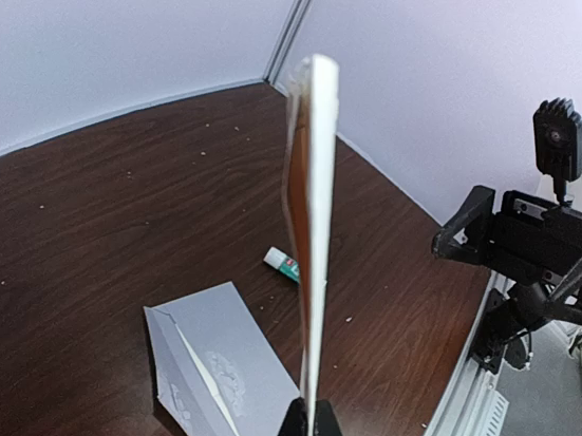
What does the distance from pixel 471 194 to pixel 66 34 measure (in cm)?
56.6

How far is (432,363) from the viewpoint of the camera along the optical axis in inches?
18.40

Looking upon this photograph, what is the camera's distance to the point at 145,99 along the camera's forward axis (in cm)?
63.5

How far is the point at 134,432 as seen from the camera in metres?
0.285

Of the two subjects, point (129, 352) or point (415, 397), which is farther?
point (415, 397)

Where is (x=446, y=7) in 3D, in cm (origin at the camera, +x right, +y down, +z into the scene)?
(30.1, -42.0, 57.6)

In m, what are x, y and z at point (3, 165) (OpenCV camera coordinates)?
(-0.436, -0.084, 0.417)

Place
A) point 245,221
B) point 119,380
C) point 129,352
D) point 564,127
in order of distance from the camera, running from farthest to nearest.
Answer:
point 245,221
point 129,352
point 119,380
point 564,127

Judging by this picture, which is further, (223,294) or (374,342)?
(374,342)

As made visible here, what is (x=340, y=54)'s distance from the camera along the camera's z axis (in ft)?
2.495

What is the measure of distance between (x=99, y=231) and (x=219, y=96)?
0.426 m

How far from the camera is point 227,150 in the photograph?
61.7 cm

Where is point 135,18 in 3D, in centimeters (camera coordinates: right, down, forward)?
(-25.9, -33.1, 49.1)

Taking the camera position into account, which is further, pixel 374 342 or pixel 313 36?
pixel 313 36

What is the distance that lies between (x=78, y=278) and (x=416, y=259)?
1.760 ft

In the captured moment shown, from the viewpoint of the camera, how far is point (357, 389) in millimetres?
405

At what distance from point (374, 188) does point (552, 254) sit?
1.635 feet

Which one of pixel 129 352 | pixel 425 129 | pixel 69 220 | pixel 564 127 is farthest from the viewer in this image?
pixel 425 129

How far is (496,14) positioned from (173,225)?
67.7cm

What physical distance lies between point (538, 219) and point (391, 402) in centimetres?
30.4

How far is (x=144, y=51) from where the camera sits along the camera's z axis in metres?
0.554

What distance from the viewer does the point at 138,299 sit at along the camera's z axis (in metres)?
0.384

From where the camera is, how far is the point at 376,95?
74.9 centimetres
